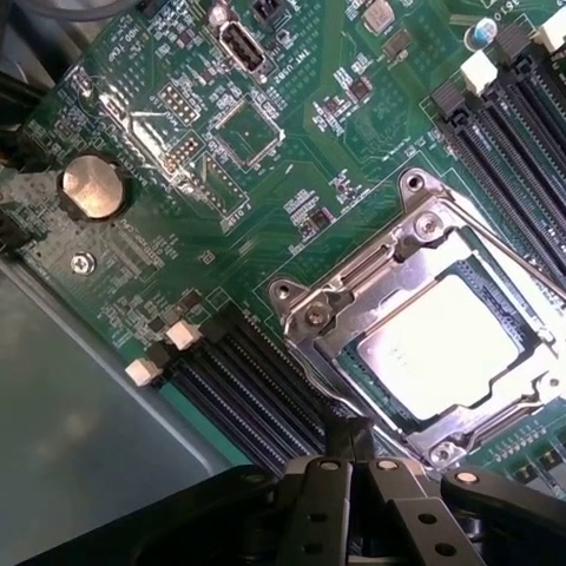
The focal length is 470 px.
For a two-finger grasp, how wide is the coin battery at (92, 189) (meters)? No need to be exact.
about 0.02 m
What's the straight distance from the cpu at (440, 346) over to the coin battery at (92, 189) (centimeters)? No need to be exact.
about 12 cm
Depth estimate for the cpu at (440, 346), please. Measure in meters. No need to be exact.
about 0.15 m
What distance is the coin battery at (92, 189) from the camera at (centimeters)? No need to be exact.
about 15 cm
